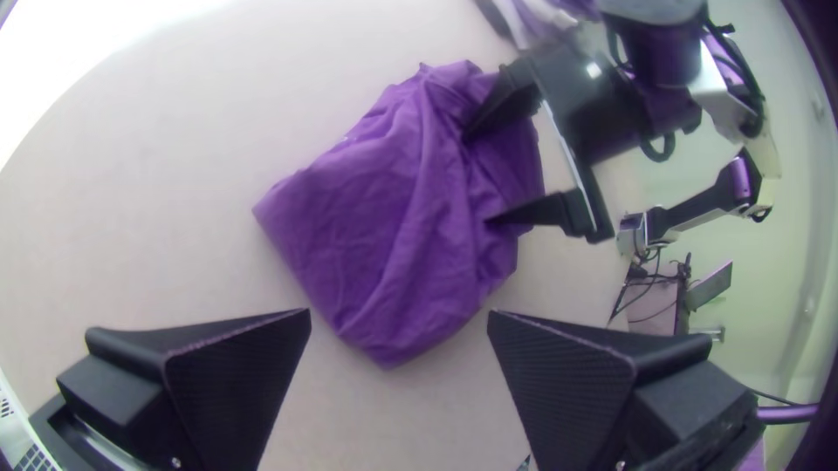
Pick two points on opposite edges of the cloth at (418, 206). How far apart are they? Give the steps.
True span ~ 18.4 cm
Endpoints: (352, 130), (492, 291)
Span in the image = sqrt((492 - 352)**2 + (291 - 130)**2) = 213 px
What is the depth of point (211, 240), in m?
0.210
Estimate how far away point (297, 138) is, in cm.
24.7
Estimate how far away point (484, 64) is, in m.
0.366
